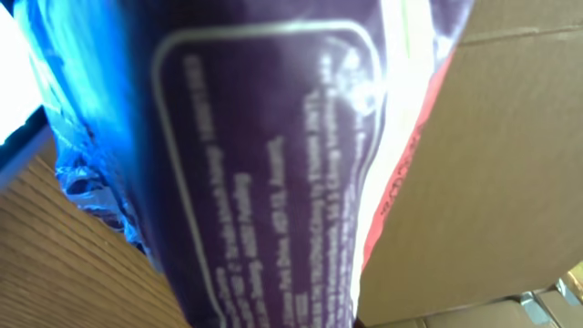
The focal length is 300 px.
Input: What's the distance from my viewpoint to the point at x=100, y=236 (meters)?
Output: It's about 0.249 m away.
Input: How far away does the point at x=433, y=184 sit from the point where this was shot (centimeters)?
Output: Looks like 33.9 cm.
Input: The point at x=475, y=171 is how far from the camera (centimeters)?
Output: Close to 33.5 cm.
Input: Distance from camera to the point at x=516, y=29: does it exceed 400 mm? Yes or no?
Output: No.
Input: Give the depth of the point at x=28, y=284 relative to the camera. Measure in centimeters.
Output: Roughly 17.6 cm from the viewpoint.
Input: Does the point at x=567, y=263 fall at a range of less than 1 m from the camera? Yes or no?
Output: Yes.
